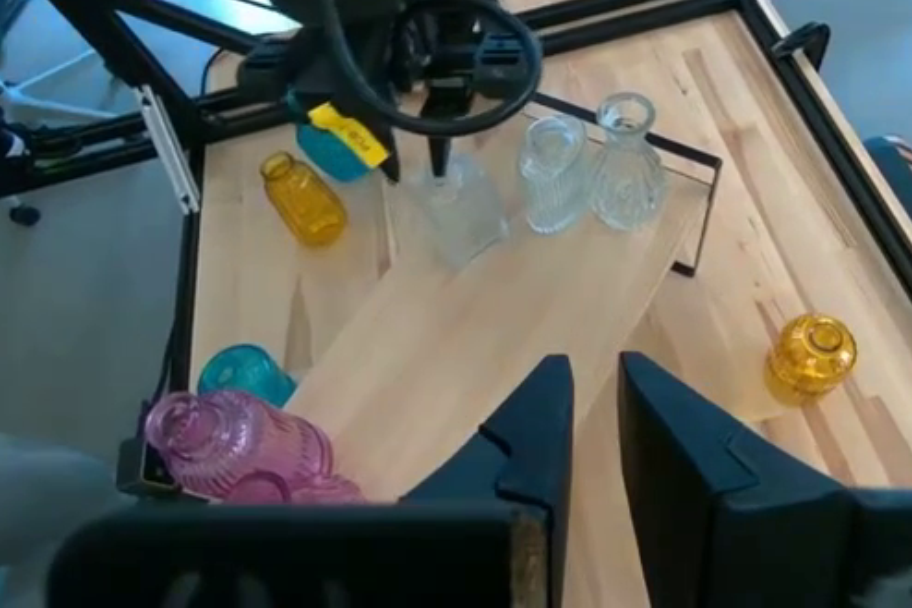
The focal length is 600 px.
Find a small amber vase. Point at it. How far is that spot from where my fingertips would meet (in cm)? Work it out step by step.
Where the fingertips would meet: pixel (595, 378), depth: about 10.9 cm
Small amber vase: pixel (309, 207), depth: about 64.4 cm
Ahead = object depth - fingertip depth = 64.4 - 10.9 = 53.5 cm
Right of the fingertips: about -25.6 cm
Down from the fingertips: about -9.1 cm
Distance = sqrt(ahead^2 + right^2 + down^2) = sqrt(53.5^2 + (-25.6)^2 + (-9.1)^2) = 60.0 cm
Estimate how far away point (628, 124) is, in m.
0.39
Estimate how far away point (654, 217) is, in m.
0.48
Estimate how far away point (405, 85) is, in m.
0.32
